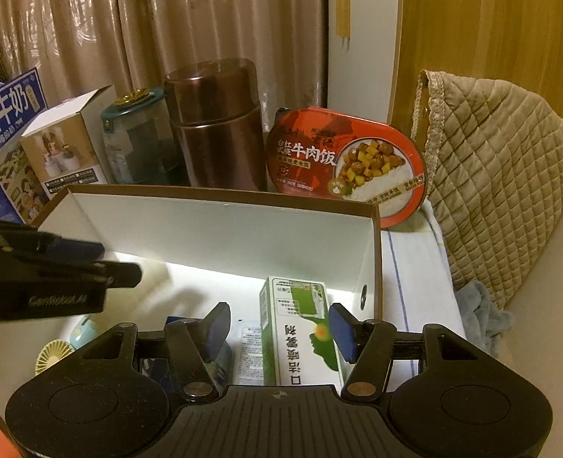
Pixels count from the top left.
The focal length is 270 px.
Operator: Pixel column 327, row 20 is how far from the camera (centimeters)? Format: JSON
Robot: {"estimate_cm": 87}
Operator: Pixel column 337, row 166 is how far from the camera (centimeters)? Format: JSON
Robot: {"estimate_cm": 33}
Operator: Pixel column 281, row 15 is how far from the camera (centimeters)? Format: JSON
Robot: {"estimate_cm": 90}
